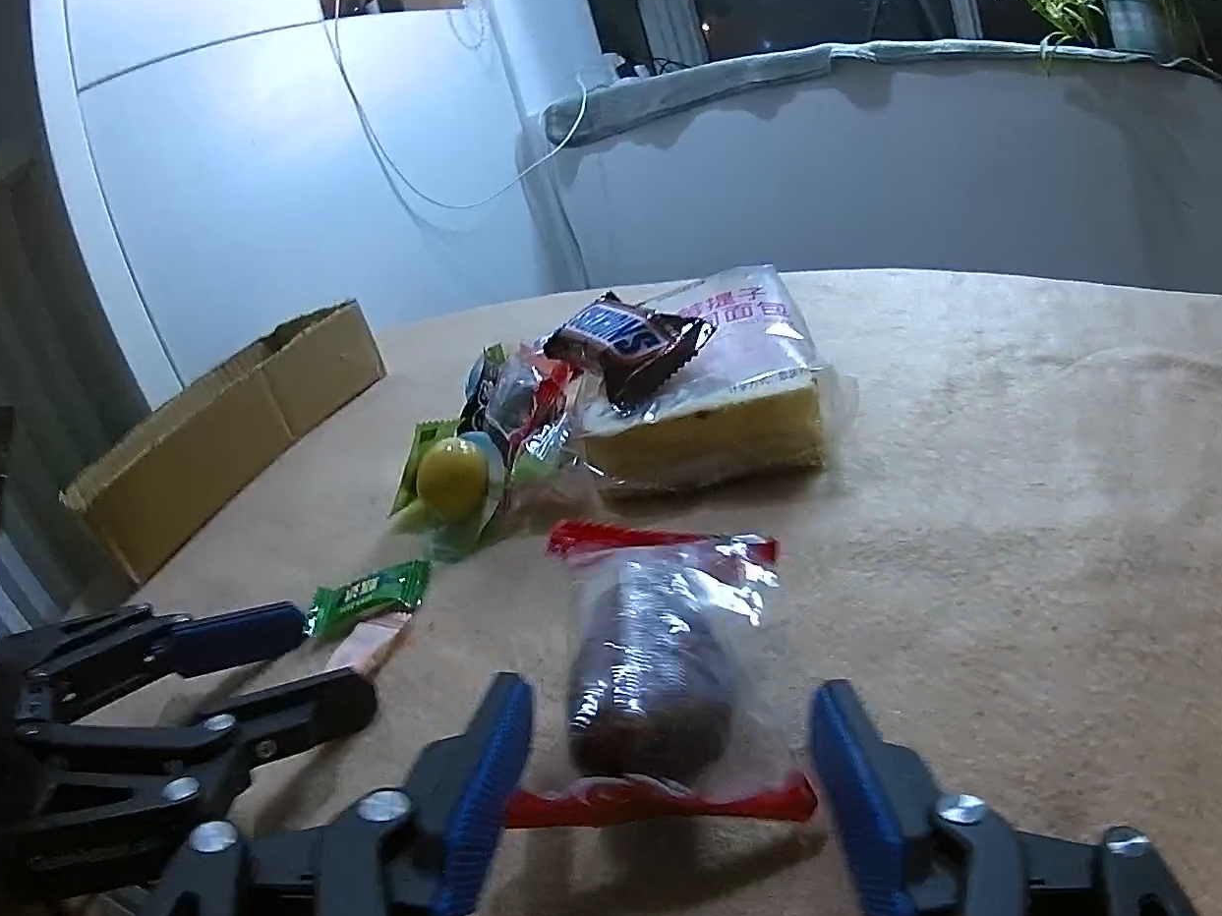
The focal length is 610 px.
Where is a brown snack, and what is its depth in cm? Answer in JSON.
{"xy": [654, 688], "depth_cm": 10.6}
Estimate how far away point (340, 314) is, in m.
0.368
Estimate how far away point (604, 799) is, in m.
0.098
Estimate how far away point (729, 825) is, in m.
0.111
